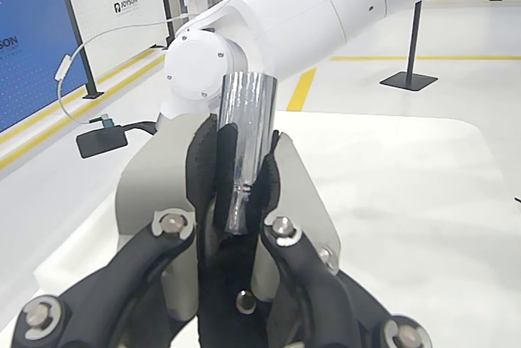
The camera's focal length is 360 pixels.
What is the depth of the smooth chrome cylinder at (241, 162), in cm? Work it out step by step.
Actual size ≈ 5.5 cm
Endpoints: (235, 234), (250, 72)
Size in the image = sqrt((250 - 235)^2 + (234 - 72)^2) = 163 px
Distance from the camera = focal length * actual size / size in the image = 360 * 5.5 / 163 = 12.1 cm
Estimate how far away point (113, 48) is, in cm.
328.6
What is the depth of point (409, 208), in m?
0.500
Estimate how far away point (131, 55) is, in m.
3.557
